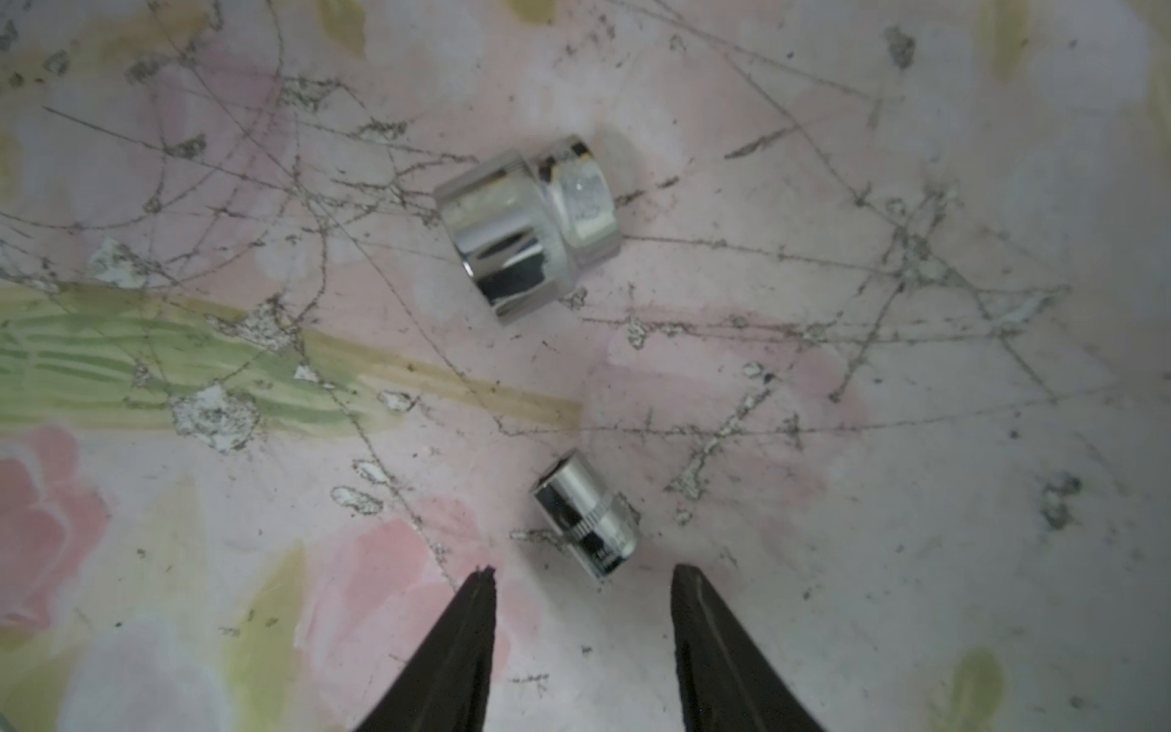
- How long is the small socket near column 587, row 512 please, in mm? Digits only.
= 27
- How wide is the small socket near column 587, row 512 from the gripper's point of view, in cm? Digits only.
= 1.6
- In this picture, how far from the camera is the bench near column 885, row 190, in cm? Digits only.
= 10.1
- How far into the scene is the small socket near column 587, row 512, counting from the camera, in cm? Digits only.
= 9.7
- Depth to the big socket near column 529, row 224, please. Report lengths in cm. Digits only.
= 8.1
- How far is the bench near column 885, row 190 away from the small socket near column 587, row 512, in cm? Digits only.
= 10.4
